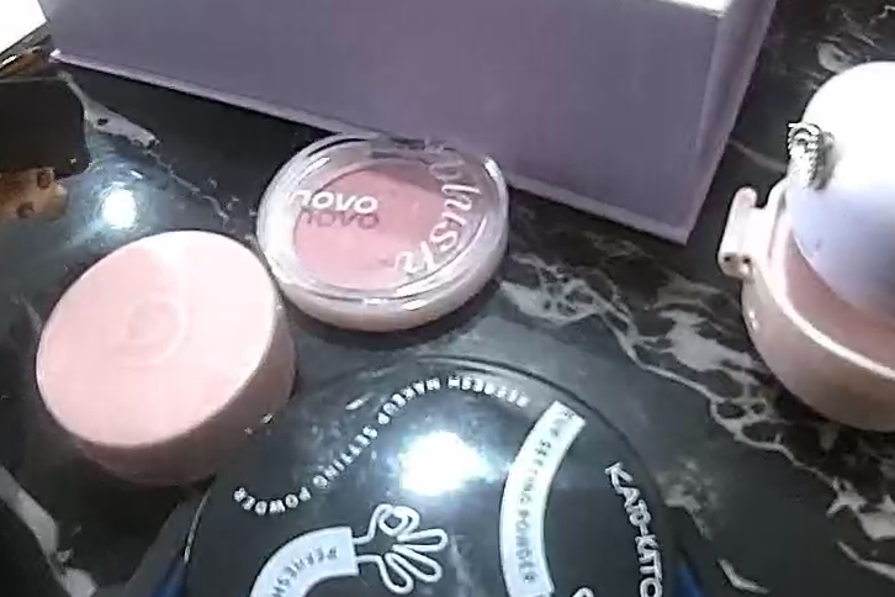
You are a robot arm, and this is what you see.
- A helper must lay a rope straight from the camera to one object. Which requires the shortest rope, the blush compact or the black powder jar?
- the black powder jar
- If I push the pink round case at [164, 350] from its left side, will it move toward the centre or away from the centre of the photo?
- toward the centre
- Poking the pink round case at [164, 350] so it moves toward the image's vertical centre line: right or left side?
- left
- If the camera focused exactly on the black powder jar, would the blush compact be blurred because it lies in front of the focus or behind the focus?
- behind the focus
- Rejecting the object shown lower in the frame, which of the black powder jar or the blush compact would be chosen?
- the blush compact
